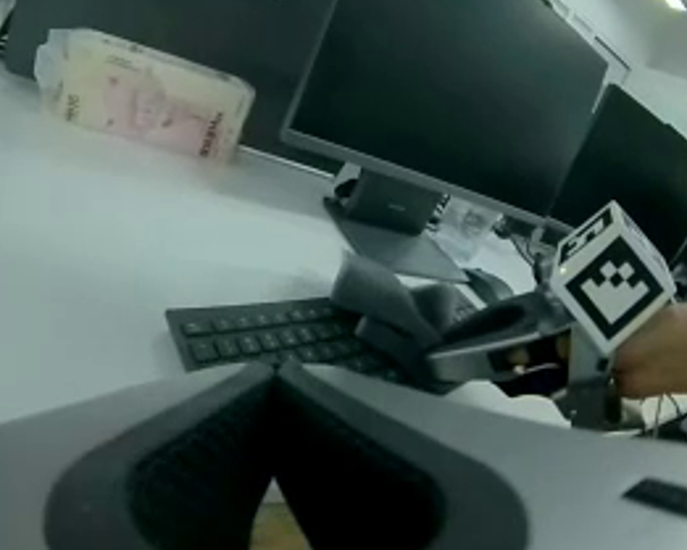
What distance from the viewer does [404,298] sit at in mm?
369

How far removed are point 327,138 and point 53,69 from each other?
39.6cm

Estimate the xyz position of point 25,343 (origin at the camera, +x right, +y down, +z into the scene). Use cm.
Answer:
(-20.0, 5.6, 21.2)

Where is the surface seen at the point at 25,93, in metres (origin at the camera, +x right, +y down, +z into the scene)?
(-0.495, -0.263, 0.449)

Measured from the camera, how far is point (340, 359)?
13.35 inches

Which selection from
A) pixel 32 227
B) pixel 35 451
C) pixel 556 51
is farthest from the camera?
pixel 556 51

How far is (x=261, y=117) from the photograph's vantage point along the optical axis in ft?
2.147

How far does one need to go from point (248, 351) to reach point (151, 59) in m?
0.429

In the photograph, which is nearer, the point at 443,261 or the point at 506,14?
the point at 506,14

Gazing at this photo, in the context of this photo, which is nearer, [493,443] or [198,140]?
[493,443]

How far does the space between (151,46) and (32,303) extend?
1.563ft

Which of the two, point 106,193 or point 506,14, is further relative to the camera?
point 506,14

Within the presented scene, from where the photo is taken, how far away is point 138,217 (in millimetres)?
379

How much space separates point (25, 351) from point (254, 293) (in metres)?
0.210

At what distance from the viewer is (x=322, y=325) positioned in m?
0.363

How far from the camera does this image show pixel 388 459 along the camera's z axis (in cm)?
7.4

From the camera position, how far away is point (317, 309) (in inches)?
14.82

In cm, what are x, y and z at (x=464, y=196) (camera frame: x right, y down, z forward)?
(18.4, -11.3, 59.2)

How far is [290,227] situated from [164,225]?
182 mm

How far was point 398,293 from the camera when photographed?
0.370 meters

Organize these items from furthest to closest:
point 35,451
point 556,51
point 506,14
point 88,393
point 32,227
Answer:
point 556,51, point 506,14, point 32,227, point 88,393, point 35,451

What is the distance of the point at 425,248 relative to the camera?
68.2 cm

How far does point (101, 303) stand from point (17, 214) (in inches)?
5.14
